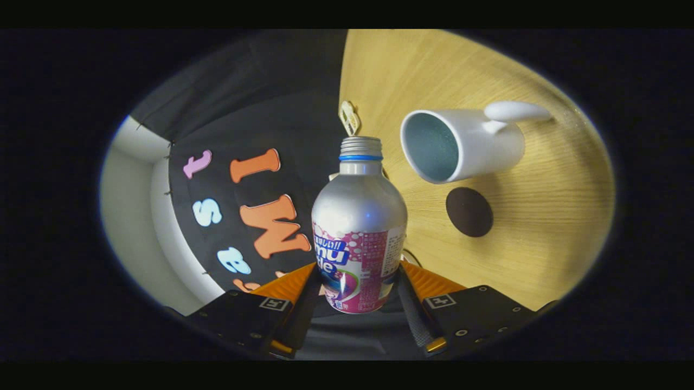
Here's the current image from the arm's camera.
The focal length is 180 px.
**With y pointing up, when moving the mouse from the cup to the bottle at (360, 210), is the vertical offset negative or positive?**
Negative

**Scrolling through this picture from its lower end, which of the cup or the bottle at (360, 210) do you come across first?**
The bottle

